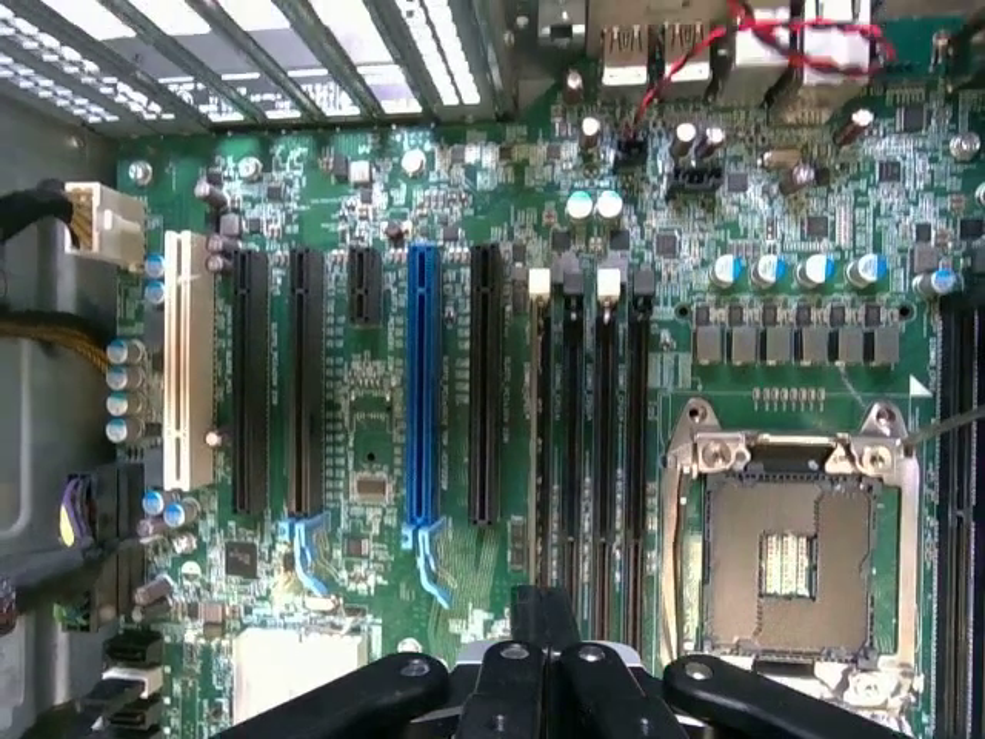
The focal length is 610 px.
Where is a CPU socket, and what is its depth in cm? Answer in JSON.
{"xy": [793, 555], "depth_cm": 18.9}
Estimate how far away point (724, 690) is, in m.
0.09
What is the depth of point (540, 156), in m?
0.20
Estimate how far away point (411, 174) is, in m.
0.20
